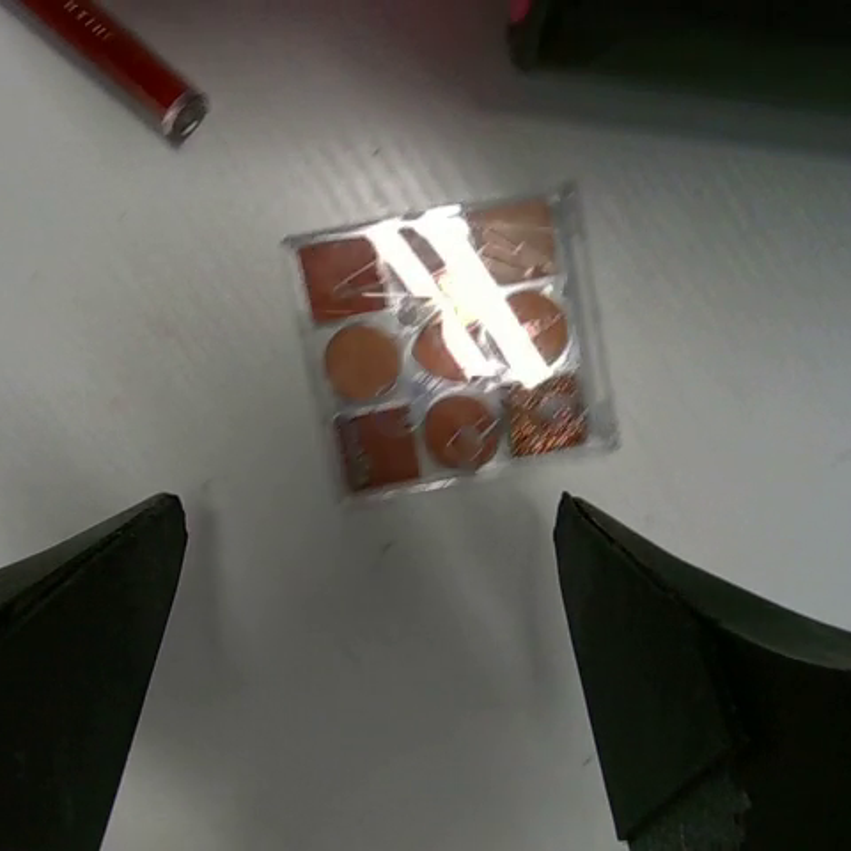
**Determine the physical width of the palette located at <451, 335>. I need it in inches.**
about 2.8 inches

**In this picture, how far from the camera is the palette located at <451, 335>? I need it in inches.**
about 6.8 inches

